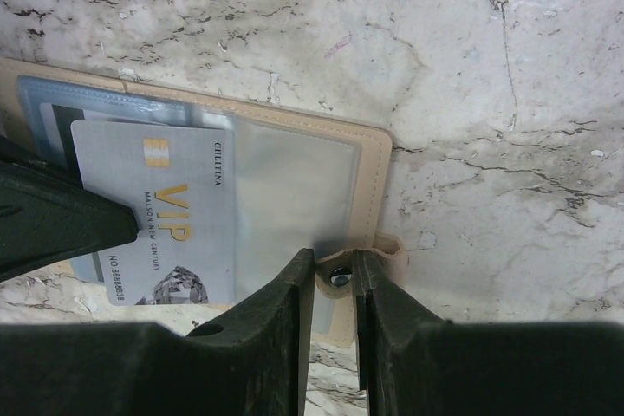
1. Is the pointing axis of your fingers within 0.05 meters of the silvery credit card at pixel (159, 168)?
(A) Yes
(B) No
B
